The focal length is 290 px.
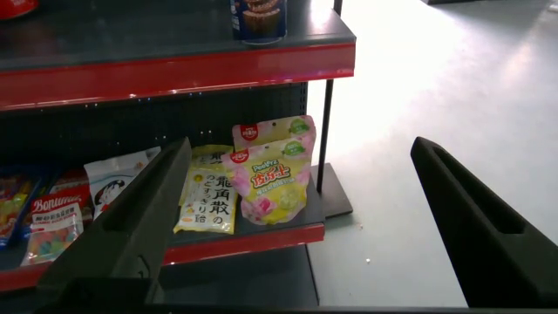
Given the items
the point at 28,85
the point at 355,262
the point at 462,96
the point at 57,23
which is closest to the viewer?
the point at 28,85

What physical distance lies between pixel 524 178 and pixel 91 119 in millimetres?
2061

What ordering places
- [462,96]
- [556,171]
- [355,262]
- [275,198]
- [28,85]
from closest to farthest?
[28,85]
[275,198]
[355,262]
[556,171]
[462,96]

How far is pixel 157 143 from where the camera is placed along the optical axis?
0.806m

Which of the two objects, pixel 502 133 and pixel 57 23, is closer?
pixel 57 23

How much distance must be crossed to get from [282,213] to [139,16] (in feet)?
1.497

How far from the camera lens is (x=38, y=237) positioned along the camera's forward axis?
2.037 feet

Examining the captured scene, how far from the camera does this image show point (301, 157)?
57.4cm

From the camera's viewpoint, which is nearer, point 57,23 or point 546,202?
point 57,23

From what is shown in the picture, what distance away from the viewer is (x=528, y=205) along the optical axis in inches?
57.78

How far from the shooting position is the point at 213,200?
2.234ft

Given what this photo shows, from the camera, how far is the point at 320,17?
39.3 cm

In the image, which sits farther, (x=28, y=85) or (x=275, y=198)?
(x=275, y=198)

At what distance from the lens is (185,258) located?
64.1 cm

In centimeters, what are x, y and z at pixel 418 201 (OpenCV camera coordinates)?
(72.0, 22.7, 144.0)

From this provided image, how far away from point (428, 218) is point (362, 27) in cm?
222.8

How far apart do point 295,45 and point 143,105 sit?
53.1cm

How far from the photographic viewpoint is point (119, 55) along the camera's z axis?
0.318 meters

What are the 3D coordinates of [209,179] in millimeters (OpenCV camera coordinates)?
(-167, 59, 726)

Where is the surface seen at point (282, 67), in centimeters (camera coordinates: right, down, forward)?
(0.8, -10.4, 33.9)

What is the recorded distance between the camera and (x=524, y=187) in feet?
5.075

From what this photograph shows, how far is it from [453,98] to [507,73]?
0.660m

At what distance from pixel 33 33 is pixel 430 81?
2420 millimetres
